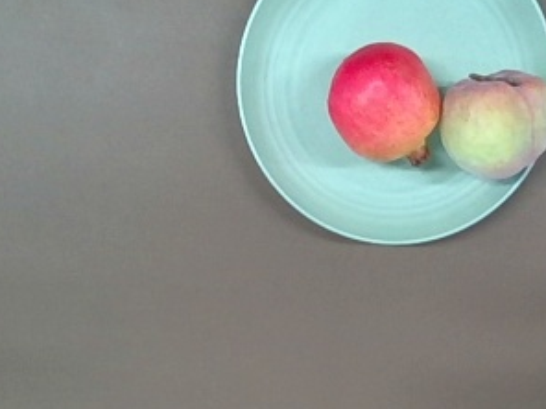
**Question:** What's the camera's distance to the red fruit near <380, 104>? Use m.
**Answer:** About 0.467 meters.

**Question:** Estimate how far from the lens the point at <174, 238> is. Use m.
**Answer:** About 0.561 meters.

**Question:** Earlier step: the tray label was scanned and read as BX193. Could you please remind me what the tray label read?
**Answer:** It read BX193.

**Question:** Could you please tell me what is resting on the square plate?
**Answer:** The plate is actually round, and it holds two pieces of fruit.

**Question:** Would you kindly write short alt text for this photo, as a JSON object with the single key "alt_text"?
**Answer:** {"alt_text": "Two pieces of fruit side by side on a mint plate, set on a plain grey-brown surface."}

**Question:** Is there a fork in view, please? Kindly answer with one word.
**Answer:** No

